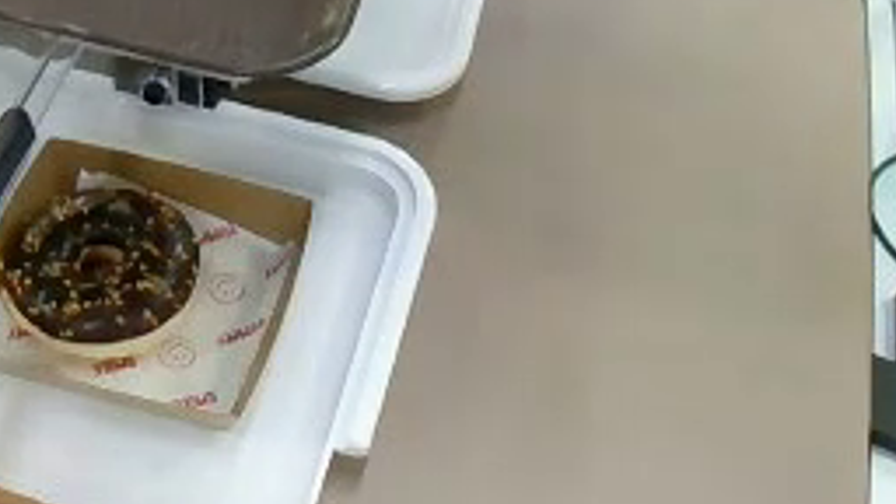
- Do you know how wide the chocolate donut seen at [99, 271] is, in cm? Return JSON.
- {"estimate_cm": 9.3}
